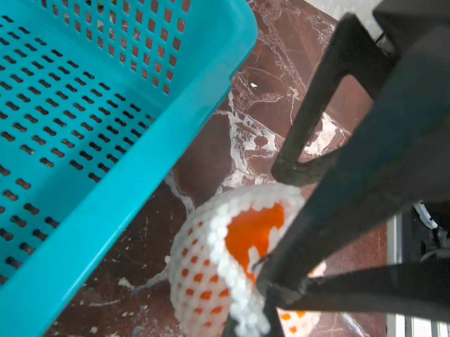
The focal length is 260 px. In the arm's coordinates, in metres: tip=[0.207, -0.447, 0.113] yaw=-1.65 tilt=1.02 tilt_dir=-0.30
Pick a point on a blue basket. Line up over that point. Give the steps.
Blue basket: at (69, 51)
Going straight down, the gripper lands at: (206, 312)
Gap right in the picture ≈ -0.134 m
Gap up in the picture ≈ 0.181 m
Picture right, in the arm's axes = (cos(yaw), sin(yaw)) = (cos(-1.65), sin(-1.65)) = (-0.079, -0.997)
Picture up, in the arm's axes = (-sin(yaw), cos(yaw)) = (0.997, -0.079)
Move = gap right * picture right + gap up * picture up = -0.134 * (-0.079, -0.997) + 0.181 * (0.997, -0.079) = (0.191, 0.119) m
Goal = tip + move = (0.207, -0.447) + (0.191, 0.119) = (0.398, -0.328) m
Distance to move = sqrt(0.191^2 + 0.119^2) = 0.225 m
Lined up before the move (within 0.02 m)? 0.225 >= 0.02, so no
